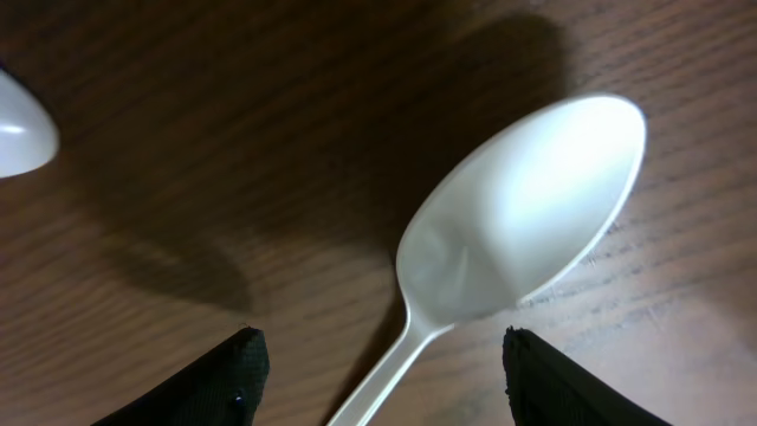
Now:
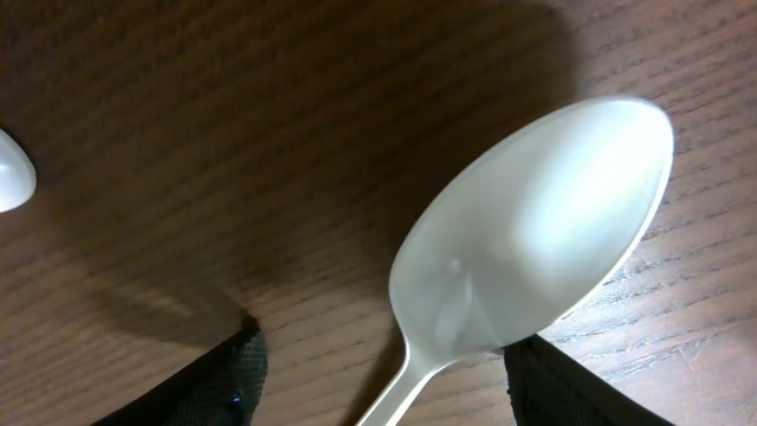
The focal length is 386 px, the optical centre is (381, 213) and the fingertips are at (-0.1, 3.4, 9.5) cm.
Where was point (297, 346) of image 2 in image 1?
[298, 306]
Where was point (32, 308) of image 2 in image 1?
[49, 267]
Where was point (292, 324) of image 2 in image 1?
[294, 284]
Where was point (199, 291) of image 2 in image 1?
[207, 249]
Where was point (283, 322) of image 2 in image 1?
[285, 282]
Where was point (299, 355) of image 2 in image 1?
[300, 316]
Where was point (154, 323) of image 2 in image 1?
[164, 281]
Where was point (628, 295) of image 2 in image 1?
[601, 256]
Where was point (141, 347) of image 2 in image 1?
[151, 306]
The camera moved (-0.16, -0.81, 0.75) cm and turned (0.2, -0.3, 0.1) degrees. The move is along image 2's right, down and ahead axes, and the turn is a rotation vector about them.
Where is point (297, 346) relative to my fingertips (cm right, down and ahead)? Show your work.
Same point in image 1: (298, 306)
Lens distortion: small
Without the rotation = (298, 306) rotated by (-0.2, 0.3, -0.1) degrees = (300, 307)
Disparity in y = 307 - 346 = -39 px
Pixels from centre = 307 - 213 = 94 px
Depth = (focal length * move down - pixels from centre * move ahead) / disparity = (386 * (-0.81) - 94 * 0.75) / (-39) = (-312.66 - 70.5) / (-39) = -383.16 / (-39) = 9.8 cm
Right of the camera = (x - centre x) * depth / focal length = (297 - 381) * 9.8 / 386 = -2.1 cm
Down from the camera = (y - centre y) * depth / focal length = (346 - 213) * 9.8 / 386 = 3.4 cm
Offset = (right, down, depth) - fingertips = (-2.1, 3.4, 9.8) - (-0.1, 3.4, 9.5) = (-2.0, 0.0, 0.3) cm
Between the fingers? maybe
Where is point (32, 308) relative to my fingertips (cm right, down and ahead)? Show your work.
Same point in image 1: (49, 267)
Lens distortion: small
Without the rotation = (49, 267) rotated by (-0.2, 0.3, -0.1) degrees = (52, 269)
Disparity in y = 269 - 308 = -39 px
Pixels from centre = 269 - 213 = 56 px
Depth = (focal length * move down - pixels from centre * move ahead) / disparity = (386 * (-0.81) - 56 * 0.75) / (-39) = (-312.66 - 42) / (-39) = -354.66 / (-39) = 9.1 cm
Right of the camera: about -8.4 cm
Down from the camera: about 2.3 cm
Offset = (right, down, depth) - fingertips = (-8.4, 2.3, 9.1) - (-0.1, 3.4, 9.5) = (-8.3, -1.1, -0.4) cm
Between the fingers? no
